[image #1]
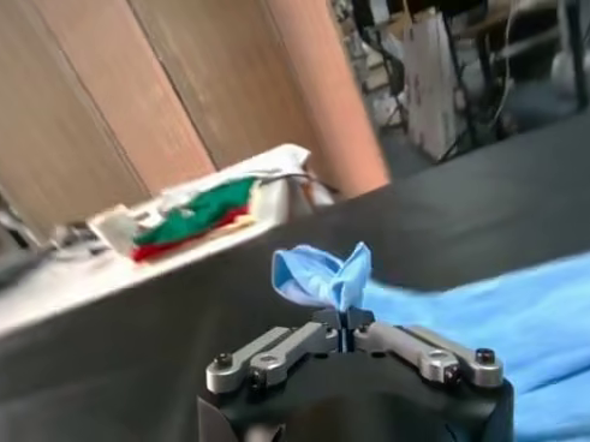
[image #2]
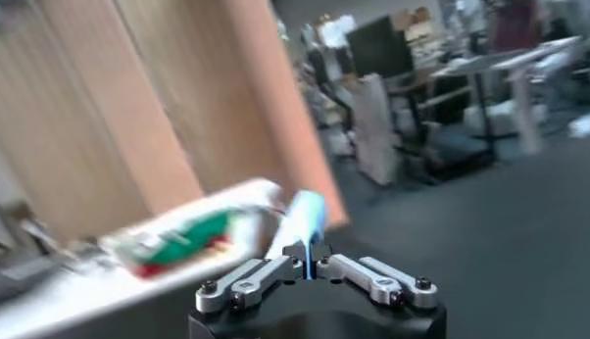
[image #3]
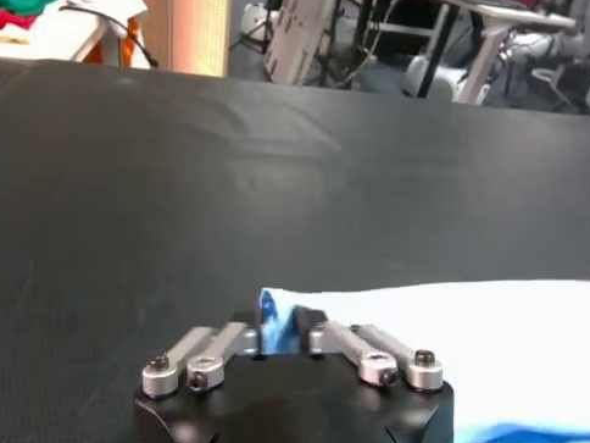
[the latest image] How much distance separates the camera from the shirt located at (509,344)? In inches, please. Around 10.6in.
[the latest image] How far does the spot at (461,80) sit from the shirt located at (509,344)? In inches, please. Around 111.0in.
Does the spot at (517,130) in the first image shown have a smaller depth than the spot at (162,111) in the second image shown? Nope.
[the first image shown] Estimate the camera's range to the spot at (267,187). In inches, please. Around 33.6in.
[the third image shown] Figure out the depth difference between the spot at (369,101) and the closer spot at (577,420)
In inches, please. Around 12.6in.
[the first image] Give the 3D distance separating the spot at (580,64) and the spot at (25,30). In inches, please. Around 108.3in.
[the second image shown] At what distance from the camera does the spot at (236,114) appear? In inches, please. Around 73.0in.
